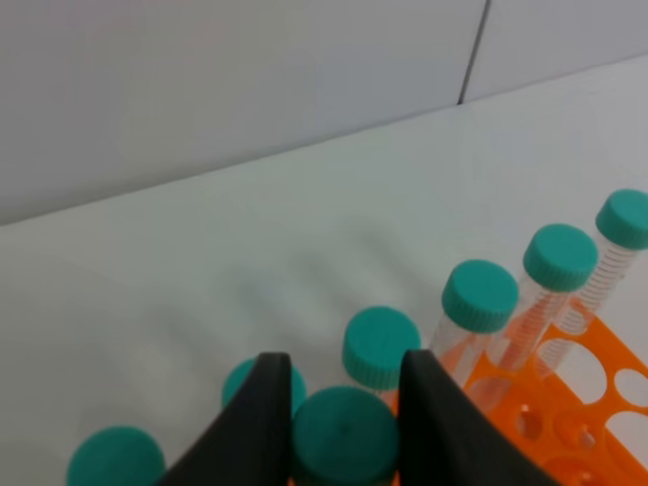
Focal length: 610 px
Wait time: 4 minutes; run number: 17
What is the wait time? 4 minutes
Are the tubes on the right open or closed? The tubes on the right are closed.
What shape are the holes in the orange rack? The holes are round.
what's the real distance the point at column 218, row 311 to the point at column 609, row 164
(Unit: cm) approximately 30.1 centimeters
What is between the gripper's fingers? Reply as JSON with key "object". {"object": "teal cap"}
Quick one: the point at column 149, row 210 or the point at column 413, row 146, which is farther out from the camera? the point at column 413, row 146
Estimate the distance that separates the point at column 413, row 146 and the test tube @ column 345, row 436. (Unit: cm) approximately 35.1 centimeters
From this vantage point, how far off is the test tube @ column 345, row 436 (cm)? approximately 11.1 centimeters
